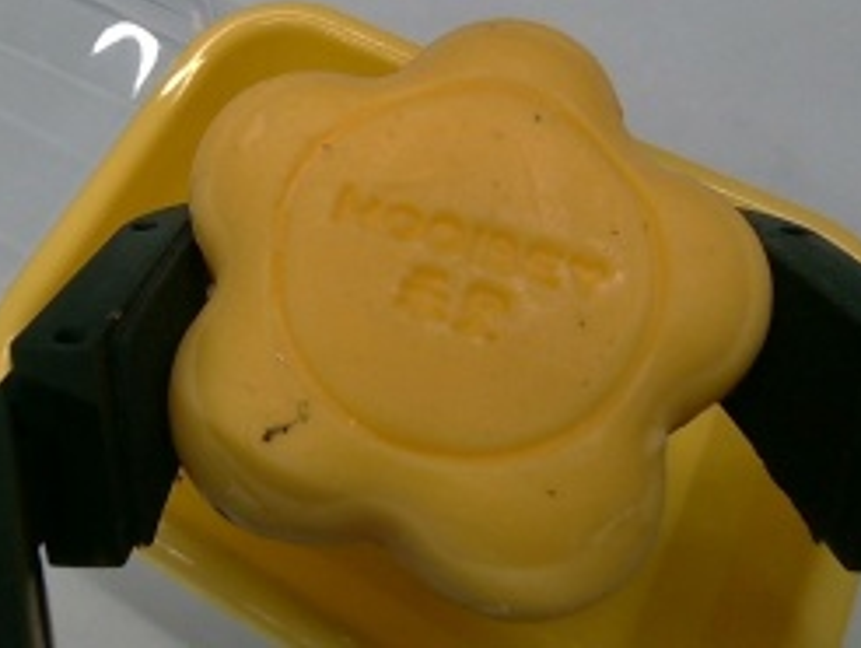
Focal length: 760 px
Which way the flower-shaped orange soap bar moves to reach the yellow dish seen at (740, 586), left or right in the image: right.
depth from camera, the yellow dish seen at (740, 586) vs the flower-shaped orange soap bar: farther
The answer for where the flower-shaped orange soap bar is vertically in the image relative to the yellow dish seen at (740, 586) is up.
